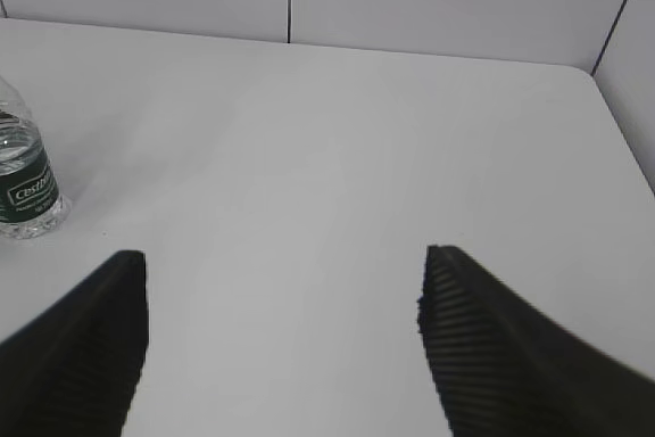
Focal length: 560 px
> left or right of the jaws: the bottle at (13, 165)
left
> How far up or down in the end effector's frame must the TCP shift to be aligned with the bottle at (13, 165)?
10.0 cm down
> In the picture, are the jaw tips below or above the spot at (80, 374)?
above
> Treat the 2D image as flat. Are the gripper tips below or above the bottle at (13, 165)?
below
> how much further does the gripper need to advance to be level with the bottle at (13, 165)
approx. 30.0 cm
